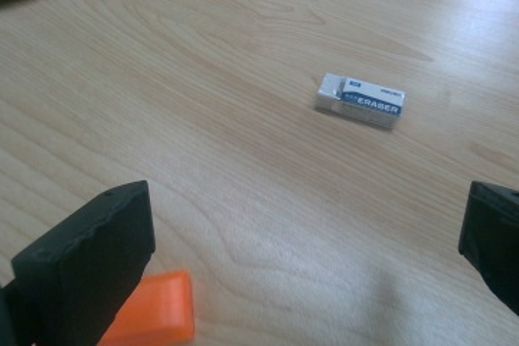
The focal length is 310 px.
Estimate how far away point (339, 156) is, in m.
0.155
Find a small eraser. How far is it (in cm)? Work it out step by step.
Location: (368, 103)
Opposite edges: (319, 90), (400, 111)
Apparent size = √((400 - 319)² + (111 - 90)²) = 84 px
Actual size ≈ 4.2 cm
Distance = focal length × actual size / apparent size = 310 × 4.2 / 84 = 15.5 cm
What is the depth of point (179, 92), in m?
0.176
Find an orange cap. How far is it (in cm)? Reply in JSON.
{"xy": [153, 320], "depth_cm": 10.6}
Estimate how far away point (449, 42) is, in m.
0.197
